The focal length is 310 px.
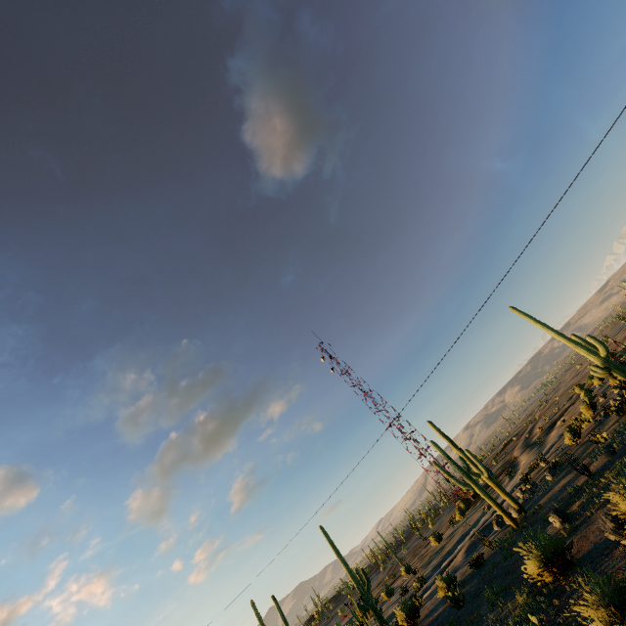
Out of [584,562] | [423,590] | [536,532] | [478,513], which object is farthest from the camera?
[478,513]

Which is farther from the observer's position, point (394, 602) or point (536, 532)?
point (394, 602)

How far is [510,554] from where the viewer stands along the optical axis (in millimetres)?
20875

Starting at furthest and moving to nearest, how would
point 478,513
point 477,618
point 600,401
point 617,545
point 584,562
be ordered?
point 478,513, point 600,401, point 477,618, point 584,562, point 617,545

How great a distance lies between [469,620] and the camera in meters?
16.7

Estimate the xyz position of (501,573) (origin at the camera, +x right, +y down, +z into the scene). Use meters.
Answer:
(11.67, 16.16, 19.41)

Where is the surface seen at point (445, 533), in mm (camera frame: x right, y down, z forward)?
(26915, 44792, 63562)

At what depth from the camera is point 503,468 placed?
74.4m

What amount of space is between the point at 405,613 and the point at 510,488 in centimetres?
2877

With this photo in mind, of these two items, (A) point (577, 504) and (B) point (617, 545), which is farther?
(A) point (577, 504)

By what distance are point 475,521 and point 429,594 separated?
19878 mm

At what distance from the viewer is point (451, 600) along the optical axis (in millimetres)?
19625

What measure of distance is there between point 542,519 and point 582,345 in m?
11.9

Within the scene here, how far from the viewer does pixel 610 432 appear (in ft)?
82.7

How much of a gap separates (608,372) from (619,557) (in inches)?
525

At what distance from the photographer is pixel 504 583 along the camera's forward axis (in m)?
17.7

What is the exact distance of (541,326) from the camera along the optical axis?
23375mm

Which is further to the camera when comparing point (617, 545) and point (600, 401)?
point (600, 401)

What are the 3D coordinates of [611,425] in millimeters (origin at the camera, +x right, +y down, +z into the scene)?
(25583, 9672, 26797)

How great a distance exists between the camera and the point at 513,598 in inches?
609

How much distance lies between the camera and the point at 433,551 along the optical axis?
55.8m

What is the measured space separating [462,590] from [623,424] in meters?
16.9

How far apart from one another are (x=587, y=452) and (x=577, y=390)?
59.3m
